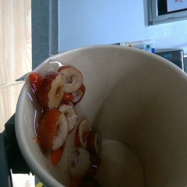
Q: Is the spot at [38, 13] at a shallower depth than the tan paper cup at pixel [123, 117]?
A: no
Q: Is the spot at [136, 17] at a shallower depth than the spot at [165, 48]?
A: yes
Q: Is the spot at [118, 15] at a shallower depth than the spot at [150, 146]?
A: no
